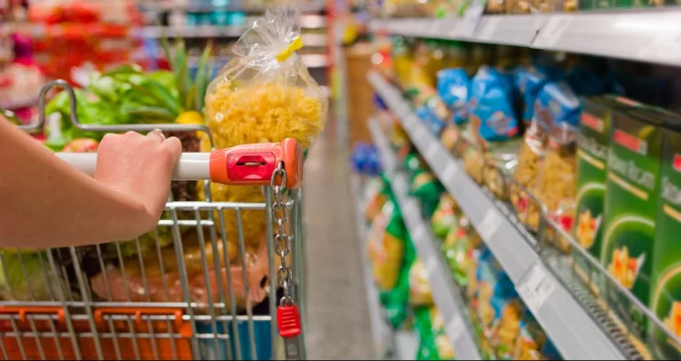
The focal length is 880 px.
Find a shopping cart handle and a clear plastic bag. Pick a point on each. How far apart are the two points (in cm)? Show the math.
Shopping cart handle: pixel (225, 164), depth ~ 89.5 cm
Clear plastic bag: pixel (262, 104), depth ~ 101.8 cm
Offset across the image ~ 7.7 cm
Depth offset = 101.8 - 89.5 = 12.3 cm
Straight-line distance = sqrt(offset across the image**2 + depth offset**2) = sqrt(7.7**2 + 12.3**2) = 14.5 cm
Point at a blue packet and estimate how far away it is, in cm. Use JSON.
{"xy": [492, 105], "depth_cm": 146.7}
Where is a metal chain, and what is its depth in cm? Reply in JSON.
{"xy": [280, 232], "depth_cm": 87.7}
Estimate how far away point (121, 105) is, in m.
1.260
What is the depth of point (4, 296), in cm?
113.3
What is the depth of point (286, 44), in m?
1.058
